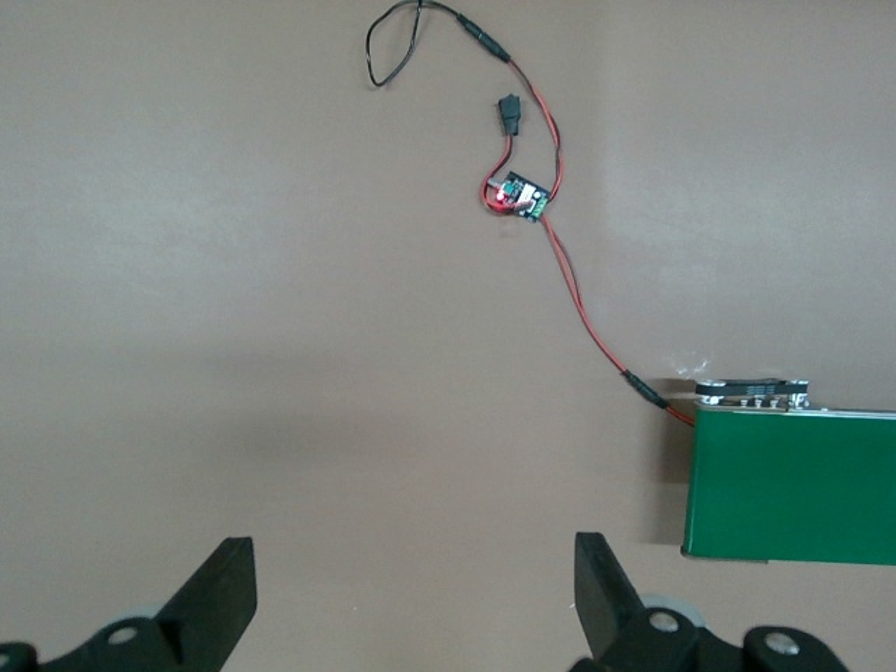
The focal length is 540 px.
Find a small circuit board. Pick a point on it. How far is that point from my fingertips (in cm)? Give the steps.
Where the fingertips would meet: pixel (418, 547), depth ~ 16.4 cm
Small circuit board: pixel (521, 192), depth ~ 55.8 cm
Ahead = object depth - fingertip depth = 55.8 - 16.4 = 39.4 cm
Right of the fingertips ~ 8.1 cm
Down from the fingertips ~ -21.6 cm
Distance = sqrt(ahead**2 + right**2 + down**2) = sqrt(39.4**2 + 8.1**2 + (-21.6)**2) = 45.7 cm
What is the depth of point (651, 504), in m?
0.602
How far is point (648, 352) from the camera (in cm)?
58.3
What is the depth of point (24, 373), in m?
0.608
